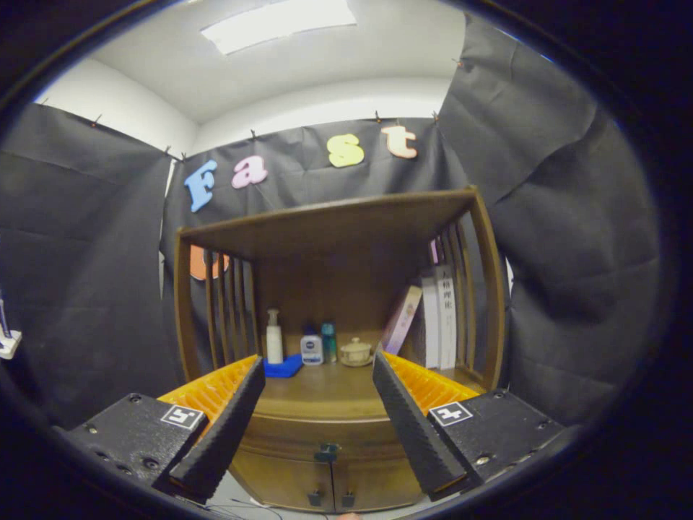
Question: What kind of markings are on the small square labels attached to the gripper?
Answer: Black-and-white marker patterns

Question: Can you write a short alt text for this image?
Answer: A two-fingered gripper faces a wooden cabinet with a few household items on its shelf.

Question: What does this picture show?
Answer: A fisheye view past two gripper fingers shows a wooden cabinet holding bottles, a small lidded pot, a blue item and some books, with dark sheets and colourful letters behind it.

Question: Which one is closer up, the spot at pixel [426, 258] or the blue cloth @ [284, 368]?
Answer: The blue cloth @ [284, 368]

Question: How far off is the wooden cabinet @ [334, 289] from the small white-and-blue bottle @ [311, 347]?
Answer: ~20.2 centimeters

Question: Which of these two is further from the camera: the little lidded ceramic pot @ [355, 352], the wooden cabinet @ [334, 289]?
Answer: The wooden cabinet

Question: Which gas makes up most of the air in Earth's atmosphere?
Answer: Nitrogen makes up most of Earth's air.

